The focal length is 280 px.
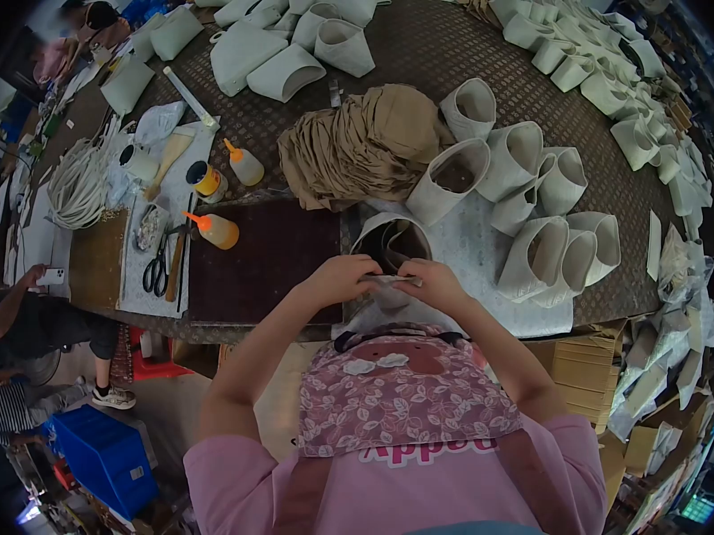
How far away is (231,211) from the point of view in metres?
0.617

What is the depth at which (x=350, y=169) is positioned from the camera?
559 millimetres

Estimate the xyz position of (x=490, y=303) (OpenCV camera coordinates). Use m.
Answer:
(0.325, 0.086, 0.608)

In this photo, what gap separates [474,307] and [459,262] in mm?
232

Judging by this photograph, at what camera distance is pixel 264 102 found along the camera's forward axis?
0.694 meters

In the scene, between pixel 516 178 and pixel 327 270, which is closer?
pixel 327 270

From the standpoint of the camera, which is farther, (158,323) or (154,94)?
(154,94)

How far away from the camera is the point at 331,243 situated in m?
0.616

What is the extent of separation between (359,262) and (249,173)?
369 millimetres

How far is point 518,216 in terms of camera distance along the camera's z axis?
20.11 inches

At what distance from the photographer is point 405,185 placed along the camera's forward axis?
596 mm

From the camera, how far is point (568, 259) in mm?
544

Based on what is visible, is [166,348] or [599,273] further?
[166,348]

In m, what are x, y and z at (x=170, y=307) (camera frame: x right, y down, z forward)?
(-0.510, 0.106, 0.622)

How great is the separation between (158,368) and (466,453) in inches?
58.78

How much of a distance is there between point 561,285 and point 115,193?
1299 millimetres

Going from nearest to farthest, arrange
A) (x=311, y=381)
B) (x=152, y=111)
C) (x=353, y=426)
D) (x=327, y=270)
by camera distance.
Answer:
1. (x=353, y=426)
2. (x=311, y=381)
3. (x=327, y=270)
4. (x=152, y=111)

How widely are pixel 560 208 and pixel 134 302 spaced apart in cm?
122.8

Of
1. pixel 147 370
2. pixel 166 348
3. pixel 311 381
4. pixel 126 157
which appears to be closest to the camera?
pixel 311 381

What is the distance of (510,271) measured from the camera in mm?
545

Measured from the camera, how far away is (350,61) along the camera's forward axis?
624 millimetres

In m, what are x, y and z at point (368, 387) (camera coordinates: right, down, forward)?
(0.011, 0.117, 0.252)

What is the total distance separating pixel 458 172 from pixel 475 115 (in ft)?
0.702
